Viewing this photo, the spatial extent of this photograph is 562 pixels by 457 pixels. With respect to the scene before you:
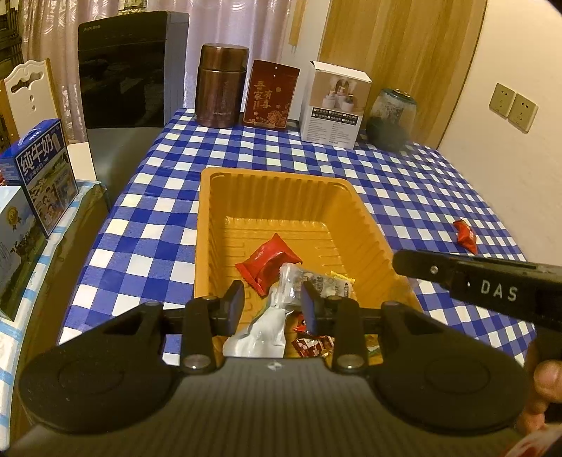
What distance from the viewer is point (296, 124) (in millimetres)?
675

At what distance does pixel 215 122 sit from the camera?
22.33 inches

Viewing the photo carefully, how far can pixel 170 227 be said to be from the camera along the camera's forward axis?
327mm

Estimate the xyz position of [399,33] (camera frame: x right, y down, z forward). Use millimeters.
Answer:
(349, -522, 520)

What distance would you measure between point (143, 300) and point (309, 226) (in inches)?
9.81

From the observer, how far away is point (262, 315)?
23.5 centimetres

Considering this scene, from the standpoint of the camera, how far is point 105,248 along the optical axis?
11.01 inches

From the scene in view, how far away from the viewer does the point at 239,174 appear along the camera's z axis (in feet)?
1.101

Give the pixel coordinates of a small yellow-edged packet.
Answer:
(343, 278)

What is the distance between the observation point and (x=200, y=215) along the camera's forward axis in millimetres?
263

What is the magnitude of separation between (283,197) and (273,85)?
32.7 cm

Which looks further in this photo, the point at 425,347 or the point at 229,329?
the point at 229,329

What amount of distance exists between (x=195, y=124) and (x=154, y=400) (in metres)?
0.620

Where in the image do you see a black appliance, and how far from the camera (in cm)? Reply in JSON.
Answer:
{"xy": [123, 70], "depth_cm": 59.5}

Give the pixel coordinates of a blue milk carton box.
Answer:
(42, 169)

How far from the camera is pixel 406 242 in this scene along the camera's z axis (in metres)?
0.391

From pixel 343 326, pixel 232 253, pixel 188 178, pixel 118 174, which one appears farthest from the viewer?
pixel 118 174

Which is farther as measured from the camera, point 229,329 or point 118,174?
point 118,174

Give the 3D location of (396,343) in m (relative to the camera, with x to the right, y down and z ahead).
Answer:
(0.037, 0.036, 0.066)

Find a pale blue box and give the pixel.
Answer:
[14,239]

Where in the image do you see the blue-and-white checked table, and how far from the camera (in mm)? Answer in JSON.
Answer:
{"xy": [158, 218], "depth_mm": 335}

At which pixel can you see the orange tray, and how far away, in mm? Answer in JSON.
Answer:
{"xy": [211, 218], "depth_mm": 275}

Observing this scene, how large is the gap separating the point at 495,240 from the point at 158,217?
2.249 ft
